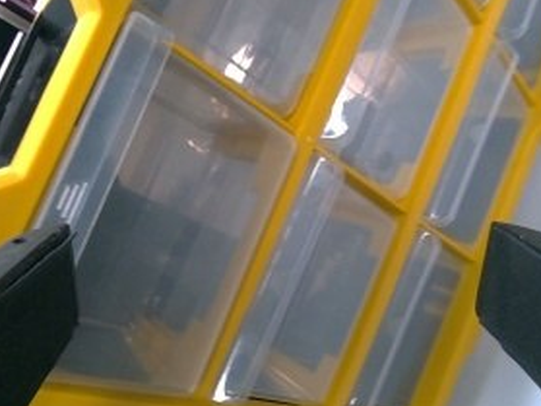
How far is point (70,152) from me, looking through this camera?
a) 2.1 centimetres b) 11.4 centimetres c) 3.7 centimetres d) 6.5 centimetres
b)

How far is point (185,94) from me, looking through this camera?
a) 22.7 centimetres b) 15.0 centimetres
b)

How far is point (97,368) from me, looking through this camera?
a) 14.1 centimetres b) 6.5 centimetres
a)

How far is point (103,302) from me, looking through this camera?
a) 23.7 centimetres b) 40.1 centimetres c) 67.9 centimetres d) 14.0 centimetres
d)

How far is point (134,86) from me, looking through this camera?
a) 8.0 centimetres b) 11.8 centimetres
b)

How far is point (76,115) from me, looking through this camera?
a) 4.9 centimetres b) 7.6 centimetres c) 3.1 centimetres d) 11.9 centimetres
d)

